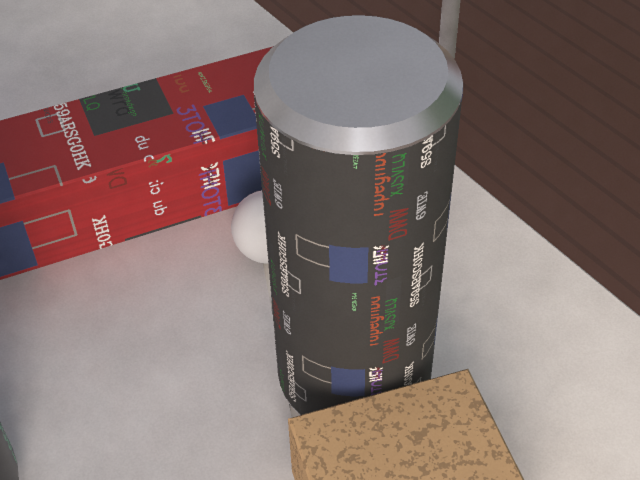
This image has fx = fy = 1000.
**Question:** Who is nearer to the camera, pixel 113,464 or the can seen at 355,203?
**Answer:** The can seen at 355,203

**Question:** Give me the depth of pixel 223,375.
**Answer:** 35.2 cm

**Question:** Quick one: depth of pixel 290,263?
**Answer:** 27.8 cm

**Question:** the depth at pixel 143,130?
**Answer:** 38.1 cm

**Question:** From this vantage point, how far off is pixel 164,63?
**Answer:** 47.3 cm

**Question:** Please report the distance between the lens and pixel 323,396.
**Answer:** 31.7 cm

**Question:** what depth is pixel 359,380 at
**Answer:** 30.7 cm

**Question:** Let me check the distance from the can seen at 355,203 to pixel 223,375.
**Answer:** 12.4 cm

